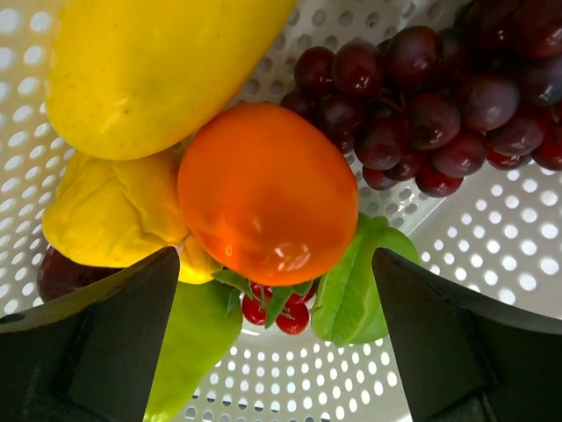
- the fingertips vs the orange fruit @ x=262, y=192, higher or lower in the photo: lower
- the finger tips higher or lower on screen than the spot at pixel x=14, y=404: higher
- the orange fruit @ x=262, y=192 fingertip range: 33 mm
